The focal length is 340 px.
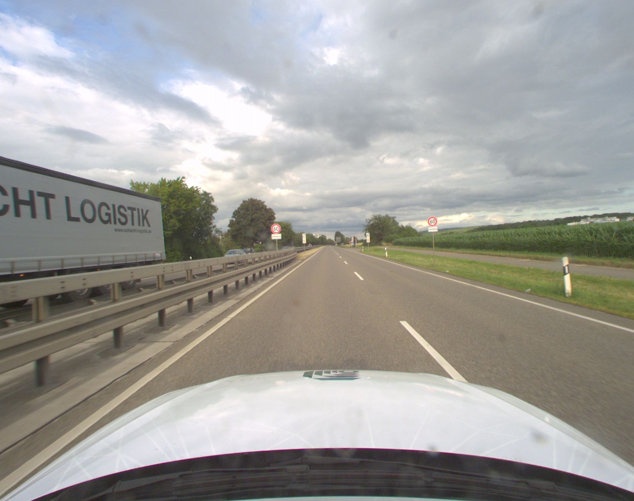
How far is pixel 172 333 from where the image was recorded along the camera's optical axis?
6141 mm

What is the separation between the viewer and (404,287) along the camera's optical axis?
37.1 ft

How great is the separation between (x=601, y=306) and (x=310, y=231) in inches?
2110

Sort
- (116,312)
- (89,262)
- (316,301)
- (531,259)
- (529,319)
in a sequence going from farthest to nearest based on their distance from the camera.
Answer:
1. (531,259)
2. (89,262)
3. (316,301)
4. (529,319)
5. (116,312)

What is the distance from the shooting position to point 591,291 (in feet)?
32.5

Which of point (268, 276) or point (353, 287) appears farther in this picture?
point (268, 276)

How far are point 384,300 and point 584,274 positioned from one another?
33.4 feet

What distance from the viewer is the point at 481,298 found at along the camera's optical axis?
8935mm

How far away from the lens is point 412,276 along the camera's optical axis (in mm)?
15388

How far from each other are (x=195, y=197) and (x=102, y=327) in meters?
40.3

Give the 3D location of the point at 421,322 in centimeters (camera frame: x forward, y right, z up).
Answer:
(644, 199, -134)

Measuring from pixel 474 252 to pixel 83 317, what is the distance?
3320 cm

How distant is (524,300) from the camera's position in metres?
8.30

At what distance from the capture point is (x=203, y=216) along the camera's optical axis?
47.8 meters

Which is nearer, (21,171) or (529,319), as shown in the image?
(529,319)

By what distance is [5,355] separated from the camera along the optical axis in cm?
305

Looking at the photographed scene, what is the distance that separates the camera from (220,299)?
9909 millimetres

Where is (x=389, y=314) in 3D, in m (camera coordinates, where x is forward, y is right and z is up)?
(7.27, 1.54, -1.33)

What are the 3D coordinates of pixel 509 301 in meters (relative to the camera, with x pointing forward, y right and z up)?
(8.31, 4.75, -1.24)

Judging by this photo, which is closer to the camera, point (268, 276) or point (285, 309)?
point (285, 309)

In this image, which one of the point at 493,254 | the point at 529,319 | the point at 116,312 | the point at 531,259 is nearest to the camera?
the point at 116,312

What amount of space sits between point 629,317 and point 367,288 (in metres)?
6.76

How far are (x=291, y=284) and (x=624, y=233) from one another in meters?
16.9
